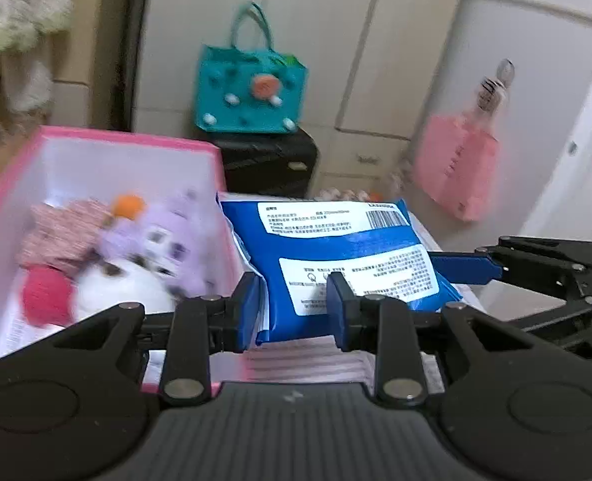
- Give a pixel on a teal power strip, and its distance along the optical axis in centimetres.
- I don't see the teal power strip anywhere in the frame.
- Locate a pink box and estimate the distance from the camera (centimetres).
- (126, 137), 36.4 centimeters
